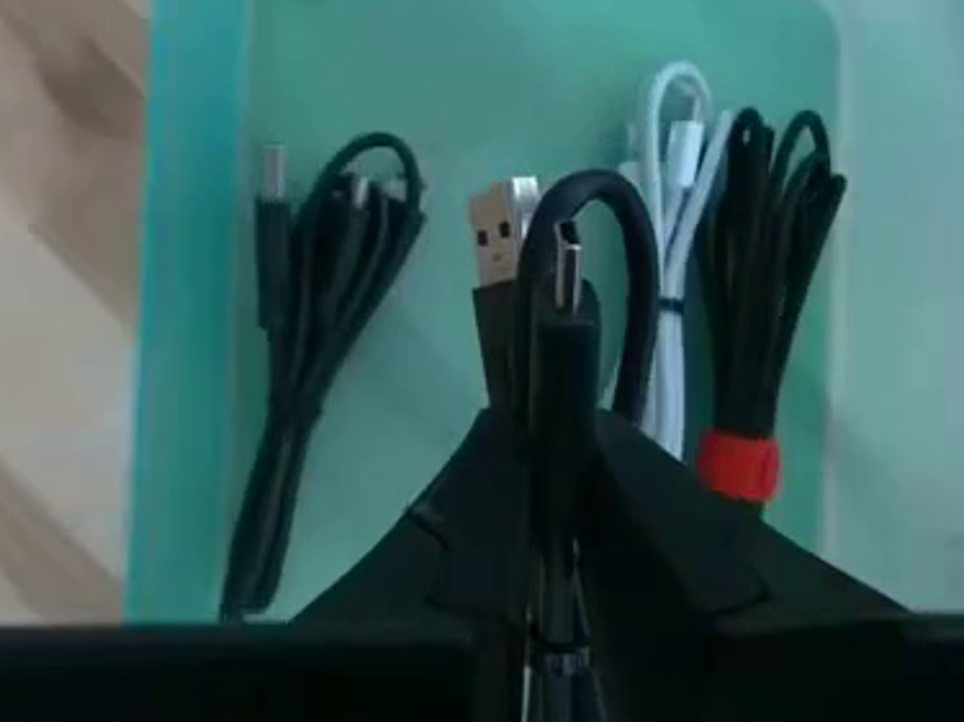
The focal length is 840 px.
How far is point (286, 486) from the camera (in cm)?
20.9
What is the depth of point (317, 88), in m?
0.220
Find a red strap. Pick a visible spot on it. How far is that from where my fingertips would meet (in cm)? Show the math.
Where the fingertips would meet: pixel (569, 457), depth: about 10.9 cm
Red strap: pixel (739, 461), depth: about 21.5 cm
Forward = object depth - fingertip depth = 21.5 - 10.9 = 10.6 cm
Right of the fingertips: about 5.4 cm
Down from the fingertips: about 1.9 cm
Straight-line distance = sqrt(forward^2 + right^2 + down^2) = sqrt(10.6^2 + 5.4^2 + 1.9^2) = 12.0 cm
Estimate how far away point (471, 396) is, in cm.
22.7
